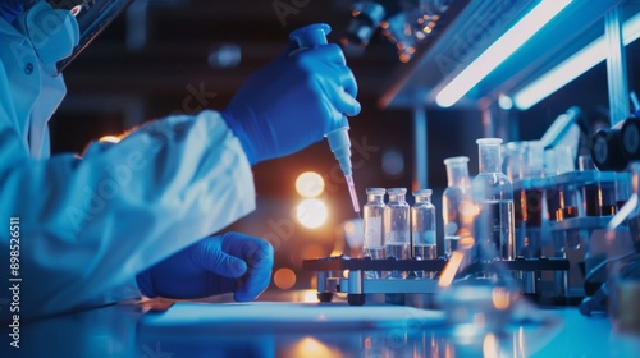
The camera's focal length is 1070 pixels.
Order the clear glass bottle at (493, 205) and the surface at (161, 145) by distance to the camera: which is closest?
1) the clear glass bottle at (493, 205)
2) the surface at (161, 145)
Answer: 2) the surface at (161, 145)
In three-dimensional space, how far apart are the pipette at (341, 133) and the clear glass bottle at (493, 205)?
1) 1.5 inches
2) 3.2 inches
3) 6.9 inches
Answer: 3) 6.9 inches
Estimate depth: the pipette.
1) 70.4 inches
2) 41.5 inches
Answer: 2) 41.5 inches
camera to the blue nitrile glove at (293, 102) distance pls
1) 84.3 inches
2) 39.3 inches
Answer: 2) 39.3 inches
